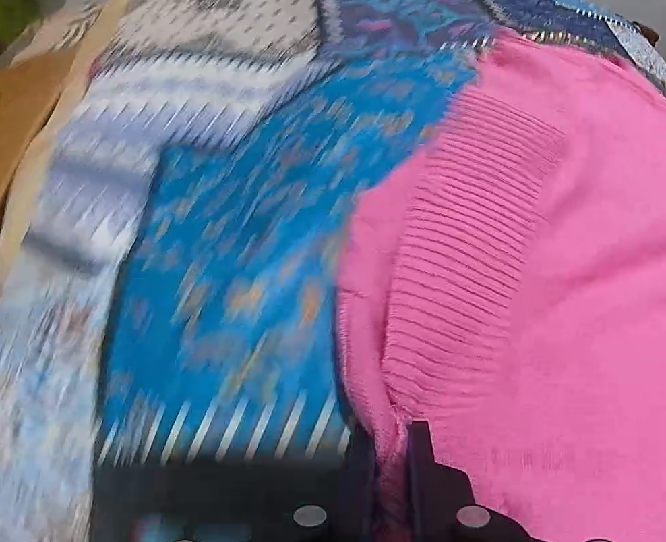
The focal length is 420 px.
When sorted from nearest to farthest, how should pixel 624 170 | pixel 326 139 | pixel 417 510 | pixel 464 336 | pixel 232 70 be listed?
pixel 417 510 → pixel 464 336 → pixel 624 170 → pixel 326 139 → pixel 232 70

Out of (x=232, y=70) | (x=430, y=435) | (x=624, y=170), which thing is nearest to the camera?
(x=430, y=435)

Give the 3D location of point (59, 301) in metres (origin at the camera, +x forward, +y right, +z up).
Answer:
(0.185, -0.146, -0.010)

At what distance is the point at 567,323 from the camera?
4.75 inches

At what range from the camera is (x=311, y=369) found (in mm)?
129

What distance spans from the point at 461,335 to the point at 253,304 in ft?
0.233

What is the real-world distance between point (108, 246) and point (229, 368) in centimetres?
18.0

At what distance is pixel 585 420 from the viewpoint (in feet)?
0.335

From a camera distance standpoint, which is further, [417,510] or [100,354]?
[100,354]

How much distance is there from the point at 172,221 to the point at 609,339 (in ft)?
0.875

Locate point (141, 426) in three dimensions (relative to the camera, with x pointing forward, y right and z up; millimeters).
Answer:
(134, -73, -54)

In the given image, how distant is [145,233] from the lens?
268mm

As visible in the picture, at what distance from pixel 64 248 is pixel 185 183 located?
10.0cm

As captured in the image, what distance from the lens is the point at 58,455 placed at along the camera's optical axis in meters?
0.142

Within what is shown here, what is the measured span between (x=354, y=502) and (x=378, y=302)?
0.063 meters

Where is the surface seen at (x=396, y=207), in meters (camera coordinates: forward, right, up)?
(0.144, 0.022, 0.023)

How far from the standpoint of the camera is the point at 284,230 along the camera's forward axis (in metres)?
0.158

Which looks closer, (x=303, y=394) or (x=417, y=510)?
(x=417, y=510)

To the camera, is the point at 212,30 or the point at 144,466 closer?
the point at 144,466

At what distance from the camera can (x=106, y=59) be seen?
0.327 meters

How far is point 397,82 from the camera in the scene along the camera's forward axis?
0.748ft

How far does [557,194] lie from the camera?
0.479ft

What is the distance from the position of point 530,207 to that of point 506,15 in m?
0.404
